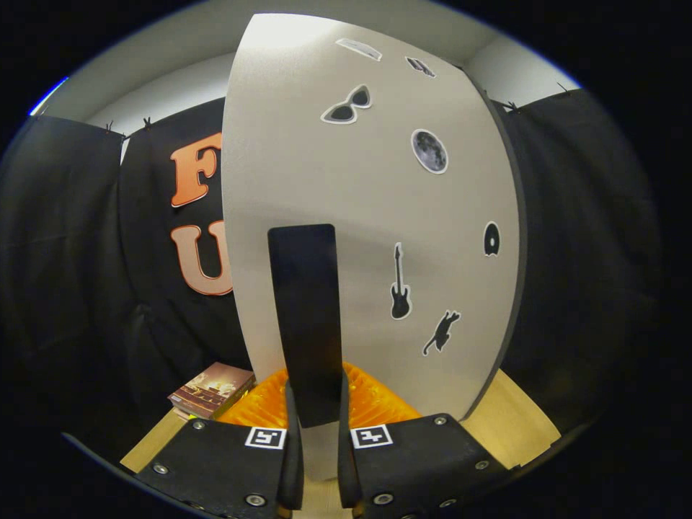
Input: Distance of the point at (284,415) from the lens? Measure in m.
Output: 0.084 meters
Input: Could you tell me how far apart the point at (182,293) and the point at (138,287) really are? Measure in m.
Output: 0.210 meters
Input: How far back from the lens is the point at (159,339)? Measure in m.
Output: 0.687 meters
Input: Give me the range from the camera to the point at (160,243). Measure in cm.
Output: 70.1 centimeters
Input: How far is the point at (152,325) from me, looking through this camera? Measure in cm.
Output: 67.9 centimeters
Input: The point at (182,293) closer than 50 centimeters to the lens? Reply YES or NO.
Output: NO
